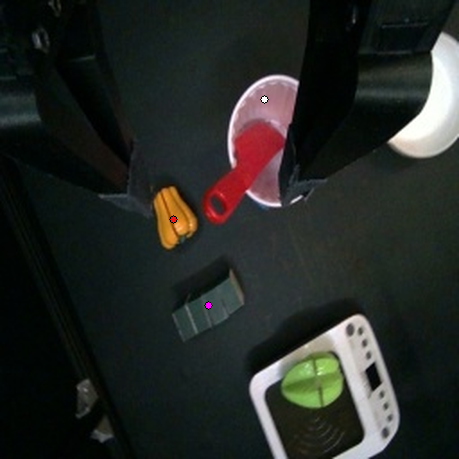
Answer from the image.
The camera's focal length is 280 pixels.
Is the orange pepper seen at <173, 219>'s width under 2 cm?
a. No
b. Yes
a

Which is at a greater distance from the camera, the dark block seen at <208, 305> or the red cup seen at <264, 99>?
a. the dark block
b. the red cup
a

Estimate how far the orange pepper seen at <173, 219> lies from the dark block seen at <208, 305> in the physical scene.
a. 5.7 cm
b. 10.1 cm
b

